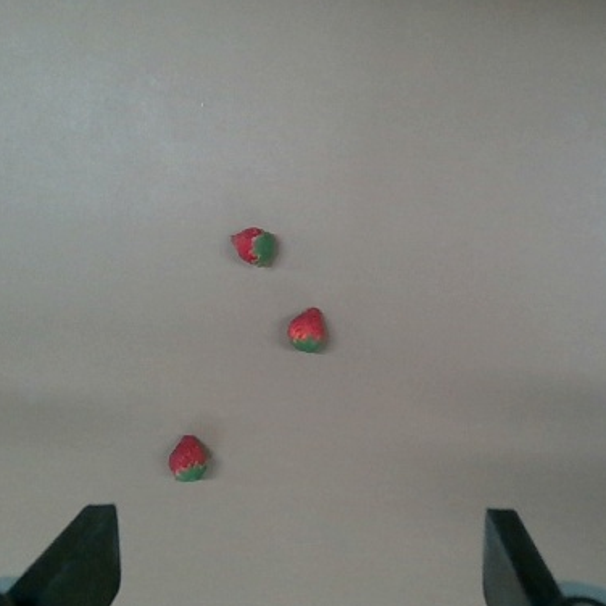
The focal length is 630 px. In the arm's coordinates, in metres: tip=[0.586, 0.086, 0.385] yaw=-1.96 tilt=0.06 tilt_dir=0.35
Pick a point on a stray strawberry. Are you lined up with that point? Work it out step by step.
Stray strawberry: at (253, 244)
Spot straight below the gripper: (350, 332)
Error right in the picture ≈ -0.078 m
Error up in the picture ≈ 0.078 m
Picture right, in the arm's axes = (cos(yaw), sin(yaw)) = (cos(-1.96), sin(-1.96)) = (-0.379, -0.925)
Picture up, in the arm's axes = (-sin(yaw), cos(yaw)) = (0.925, -0.379)
Move = error right × picture right + error up × picture up = -0.078 × (-0.379, -0.925) + 0.078 × (0.925, -0.379) = (0.102, 0.043) m
New position = tip + move = (0.586, 0.086) + (0.102, 0.043) = (0.688, 0.129) m
Length of the move = √(0.102² + 0.043²) = 0.111 m
Lined up (within 0.02 m)? 0.111 ≥ 0.02, so no
